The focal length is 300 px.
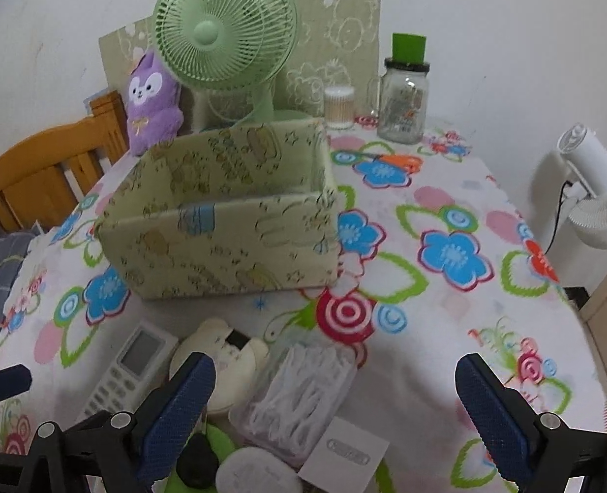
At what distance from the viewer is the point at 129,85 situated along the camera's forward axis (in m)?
0.48

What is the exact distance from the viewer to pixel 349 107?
50.1 cm

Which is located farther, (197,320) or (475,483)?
(197,320)

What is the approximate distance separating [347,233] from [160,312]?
20.4 cm

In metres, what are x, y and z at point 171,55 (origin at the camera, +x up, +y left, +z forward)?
(0.273, 0.194, 0.341)

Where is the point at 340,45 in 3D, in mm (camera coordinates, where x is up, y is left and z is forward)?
(385, -58, 482)

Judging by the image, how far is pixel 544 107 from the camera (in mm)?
483

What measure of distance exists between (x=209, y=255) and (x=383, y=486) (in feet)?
0.67

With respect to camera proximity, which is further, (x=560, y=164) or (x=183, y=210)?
(x=560, y=164)

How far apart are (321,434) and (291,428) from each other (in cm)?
1.9

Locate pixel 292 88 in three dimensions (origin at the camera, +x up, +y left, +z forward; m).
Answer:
(0.318, 0.029, 0.551)

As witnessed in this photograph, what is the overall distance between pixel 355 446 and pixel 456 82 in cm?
64.3

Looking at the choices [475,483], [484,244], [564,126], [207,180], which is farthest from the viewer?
[564,126]

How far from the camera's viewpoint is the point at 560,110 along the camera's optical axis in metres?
0.47

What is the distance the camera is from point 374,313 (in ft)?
0.79

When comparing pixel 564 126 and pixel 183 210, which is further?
pixel 564 126

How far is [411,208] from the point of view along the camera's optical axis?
1.101 feet

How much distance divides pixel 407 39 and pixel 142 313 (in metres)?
0.49

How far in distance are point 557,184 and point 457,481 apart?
0.84 metres

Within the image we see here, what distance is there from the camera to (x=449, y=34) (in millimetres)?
432

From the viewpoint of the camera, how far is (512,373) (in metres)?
0.18

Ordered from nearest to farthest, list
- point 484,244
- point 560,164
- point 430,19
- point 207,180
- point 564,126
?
1. point 484,244
2. point 207,180
3. point 430,19
4. point 564,126
5. point 560,164

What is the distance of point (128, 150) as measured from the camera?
592 mm
